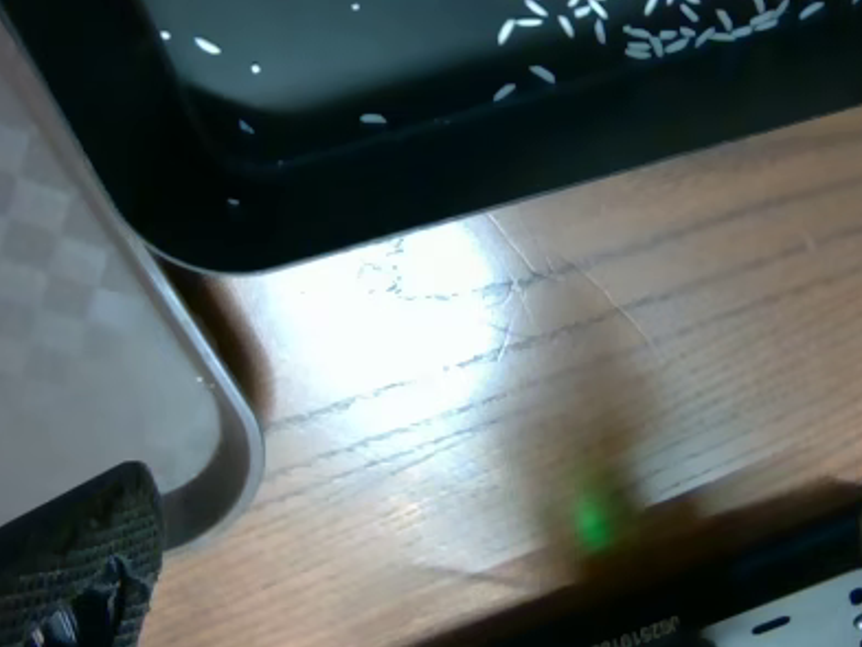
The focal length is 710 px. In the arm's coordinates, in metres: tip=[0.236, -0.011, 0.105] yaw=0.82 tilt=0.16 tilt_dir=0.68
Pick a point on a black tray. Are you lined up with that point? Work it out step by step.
Black tray: at (69, 25)
Going straight down, the gripper lands at: (433, 203)
Offset right in the image ≈ -0.075 m
Offset up in the image ≈ 0.054 m
Image right, in the arm's axes = (cos(yaw), sin(yaw)) = (cos(0.82), sin(0.82)) = (0.682, 0.731)
Image up, in the arm's axes = (-sin(yaw), cos(yaw)) = (-0.731, 0.682)
Move = offset right * image right + offset up * image up = -0.075 * (0.682, 0.731) + 0.054 * (-0.731, 0.682) = (-0.091, -0.018) m
Target = tip + move = (0.236, -0.011) + (-0.091, -0.018) = (0.145, -0.029) m
Length of the move = sqrt((-0.091)^2 + (-0.018)^2) = 0.093 m
Lined up (within 0.02 m)? 0.093 >= 0.02, so no
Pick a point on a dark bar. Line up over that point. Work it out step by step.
Dark bar: at (812, 555)
Going straight down, the gripper lands at: (433, 203)
Offset right in the image ≈ 0.146 m
Offset up in the image ≈ -0.156 m
Image right, in the arm's axes = (cos(yaw), sin(yaw)) = (cos(0.82), sin(0.82)) = (0.682, 0.731)
Image up, in the arm's axes = (-sin(yaw), cos(yaw)) = (-0.731, 0.682)
Move = offset right * image right + offset up * image up = 0.146 * (0.682, 0.731) + (-0.156) * (-0.731, 0.682) = (0.214, 0.000) m
Target = tip + move = (0.236, -0.011) + (0.214, 0.000) = (0.450, -0.011) m
Length of the move = sqrt(0.214^2 + 0.000^2) = 0.214 m
Lined up already (within 0.02 m)? 0.214 >= 0.02, so no
